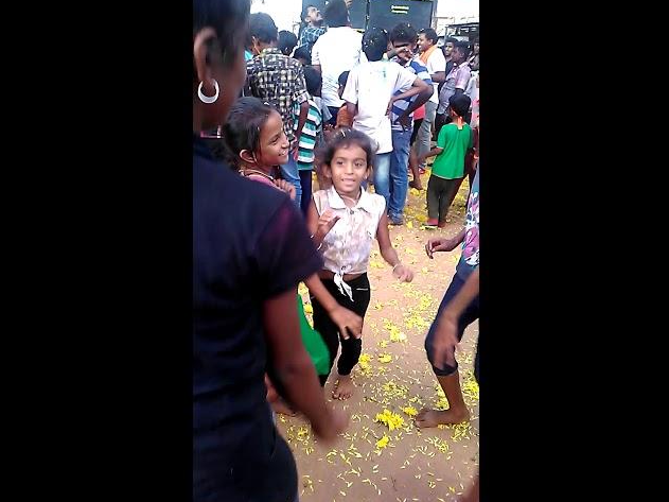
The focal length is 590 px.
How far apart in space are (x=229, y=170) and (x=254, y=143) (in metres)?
1.29

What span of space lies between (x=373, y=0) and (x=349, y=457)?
10.6 metres

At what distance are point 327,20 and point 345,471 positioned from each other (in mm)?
4798

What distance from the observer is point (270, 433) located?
1.23m

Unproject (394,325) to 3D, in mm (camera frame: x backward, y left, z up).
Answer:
(-3994, -407, -500)

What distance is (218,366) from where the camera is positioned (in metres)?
1.05

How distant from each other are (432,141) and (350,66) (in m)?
3.29

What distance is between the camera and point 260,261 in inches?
37.7

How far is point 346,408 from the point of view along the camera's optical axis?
119 inches

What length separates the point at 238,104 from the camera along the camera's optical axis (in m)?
2.27

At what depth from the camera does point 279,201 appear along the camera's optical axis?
939 millimetres

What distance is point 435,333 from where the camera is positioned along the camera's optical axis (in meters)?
2.27

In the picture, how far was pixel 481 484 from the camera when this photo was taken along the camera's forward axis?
85cm

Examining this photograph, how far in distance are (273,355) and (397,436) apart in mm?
1852

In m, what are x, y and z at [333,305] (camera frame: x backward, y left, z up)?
(-2.09, 0.00, -0.19)

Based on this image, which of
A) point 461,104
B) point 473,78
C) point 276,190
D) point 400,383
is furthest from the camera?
point 473,78

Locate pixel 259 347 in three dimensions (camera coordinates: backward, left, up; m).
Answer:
(-1.10, 0.14, -0.18)

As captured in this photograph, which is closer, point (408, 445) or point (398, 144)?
point (408, 445)

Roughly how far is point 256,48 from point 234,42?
4073 mm

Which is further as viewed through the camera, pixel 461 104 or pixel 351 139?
pixel 461 104

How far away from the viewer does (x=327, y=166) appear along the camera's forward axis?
2.72 m

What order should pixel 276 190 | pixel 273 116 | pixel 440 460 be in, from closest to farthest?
pixel 276 190, pixel 273 116, pixel 440 460

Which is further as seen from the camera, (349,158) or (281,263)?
(349,158)
